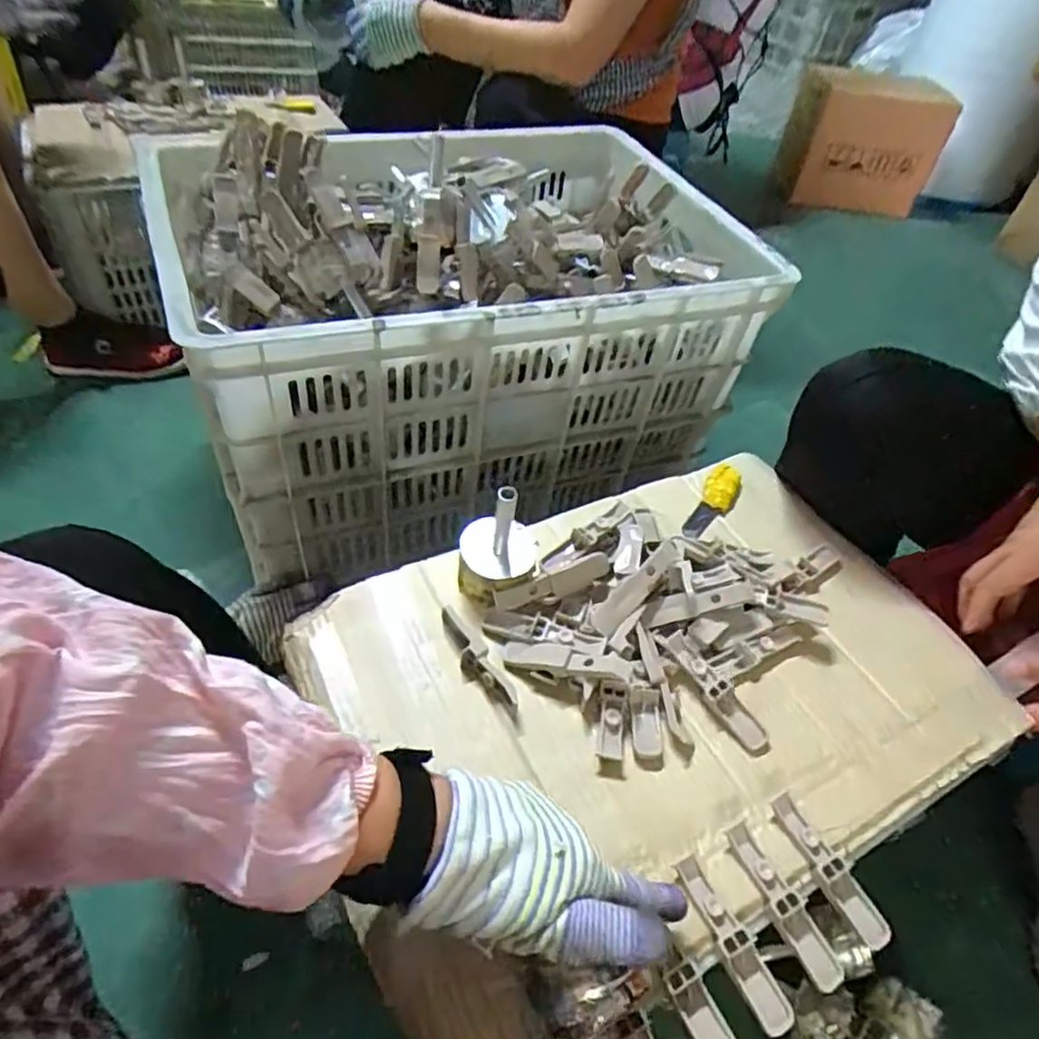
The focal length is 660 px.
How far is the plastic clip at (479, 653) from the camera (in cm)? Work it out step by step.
Edge pixels: (443, 606), (513, 714)
Physical span: about 9.8 cm
Span in the image = sqrt((513 - 443)^2 + (714 - 606)^2) = 129 px
Depth = focal length * physical span / span in the image = 660 * 9.8 / 129 = 50.1 cm
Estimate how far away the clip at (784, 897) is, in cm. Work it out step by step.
Edge pixels: (736, 825), (834, 989)
Physical span: about 12.1 cm
Span in the image = sqrt((834 - 736)^2 + (989 - 825)^2) = 191 px
Depth = focal length * physical span / span in the image = 660 * 12.1 / 191 = 41.8 cm
